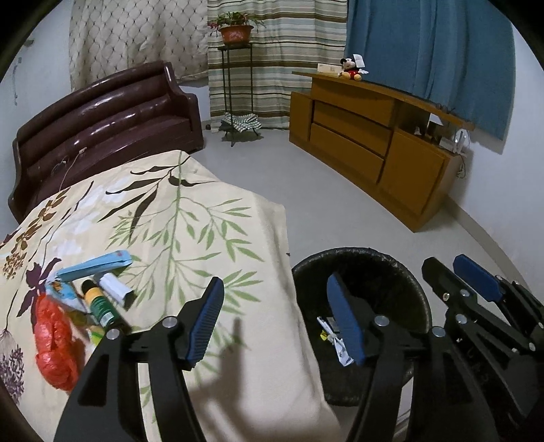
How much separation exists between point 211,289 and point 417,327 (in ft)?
0.990

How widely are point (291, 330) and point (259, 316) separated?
0.085 feet

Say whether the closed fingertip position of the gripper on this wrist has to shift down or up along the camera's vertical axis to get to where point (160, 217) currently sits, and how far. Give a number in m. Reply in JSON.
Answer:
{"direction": "up", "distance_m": 0.048}

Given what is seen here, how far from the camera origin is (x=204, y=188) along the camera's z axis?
0.262 meters

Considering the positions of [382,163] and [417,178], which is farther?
[382,163]

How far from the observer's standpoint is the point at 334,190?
1286 millimetres

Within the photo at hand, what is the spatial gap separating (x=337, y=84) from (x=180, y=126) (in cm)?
124.1

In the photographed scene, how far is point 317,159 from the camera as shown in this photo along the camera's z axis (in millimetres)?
1583

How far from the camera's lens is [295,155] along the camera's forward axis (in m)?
1.629

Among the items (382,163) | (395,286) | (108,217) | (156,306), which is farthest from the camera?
(382,163)

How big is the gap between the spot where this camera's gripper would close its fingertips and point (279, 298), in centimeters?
3.4

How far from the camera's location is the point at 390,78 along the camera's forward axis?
1.087m

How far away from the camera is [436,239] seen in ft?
3.231

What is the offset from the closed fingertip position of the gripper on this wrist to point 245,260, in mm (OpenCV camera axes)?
(-25, -7, 48)

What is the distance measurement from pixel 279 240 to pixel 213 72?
7.424 ft

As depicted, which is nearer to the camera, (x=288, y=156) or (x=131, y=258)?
(x=131, y=258)

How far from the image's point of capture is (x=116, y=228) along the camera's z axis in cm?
20.6

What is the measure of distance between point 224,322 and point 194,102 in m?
1.806

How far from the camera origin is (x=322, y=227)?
3.467 ft

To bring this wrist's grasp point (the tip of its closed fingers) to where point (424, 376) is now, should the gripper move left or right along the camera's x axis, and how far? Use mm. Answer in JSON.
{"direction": "right", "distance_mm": 52}

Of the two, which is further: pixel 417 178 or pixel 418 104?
pixel 417 178

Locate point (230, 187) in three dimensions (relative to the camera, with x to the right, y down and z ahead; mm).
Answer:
(-57, -53, 260)

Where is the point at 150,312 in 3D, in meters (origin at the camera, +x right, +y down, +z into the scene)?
(-0.104, 0.069, 0.141)

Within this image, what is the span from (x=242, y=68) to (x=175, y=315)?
6.852 ft

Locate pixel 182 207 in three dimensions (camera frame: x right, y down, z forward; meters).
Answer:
(-0.111, -0.025, 0.234)

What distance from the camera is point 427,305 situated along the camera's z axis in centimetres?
23.8

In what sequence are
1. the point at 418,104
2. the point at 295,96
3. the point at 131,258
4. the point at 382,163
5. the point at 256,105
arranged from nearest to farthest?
the point at 131,258, the point at 418,104, the point at 382,163, the point at 295,96, the point at 256,105
